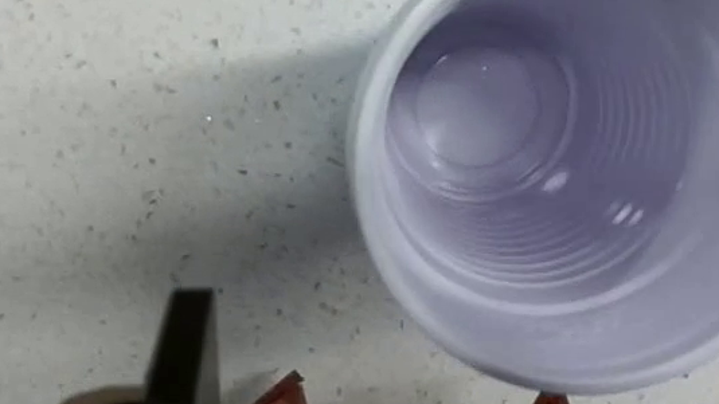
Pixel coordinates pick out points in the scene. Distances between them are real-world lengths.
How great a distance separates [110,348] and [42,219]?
50 millimetres

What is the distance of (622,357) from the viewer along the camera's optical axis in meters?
0.222

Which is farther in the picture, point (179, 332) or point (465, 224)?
point (465, 224)

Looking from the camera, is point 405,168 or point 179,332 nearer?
point 179,332

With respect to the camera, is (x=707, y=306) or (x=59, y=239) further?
(x=59, y=239)

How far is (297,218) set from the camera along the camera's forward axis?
332 millimetres

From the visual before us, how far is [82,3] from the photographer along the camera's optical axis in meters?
0.313

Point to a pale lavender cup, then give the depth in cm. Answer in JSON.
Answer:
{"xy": [583, 169], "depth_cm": 30.2}

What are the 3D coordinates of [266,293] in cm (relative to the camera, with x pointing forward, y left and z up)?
(33.5, 3.2, -3.1)

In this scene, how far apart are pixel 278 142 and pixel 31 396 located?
0.124 metres

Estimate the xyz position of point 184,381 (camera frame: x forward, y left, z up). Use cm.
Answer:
(12.6, 2.3, -2.3)

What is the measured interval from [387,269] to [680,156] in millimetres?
91

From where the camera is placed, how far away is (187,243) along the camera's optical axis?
0.330 m

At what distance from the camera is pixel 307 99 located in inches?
12.81

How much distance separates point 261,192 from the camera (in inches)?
12.97

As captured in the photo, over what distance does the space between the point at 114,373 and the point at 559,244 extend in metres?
0.158

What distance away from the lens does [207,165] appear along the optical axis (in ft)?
1.070

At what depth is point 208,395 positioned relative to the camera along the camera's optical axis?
0.141m
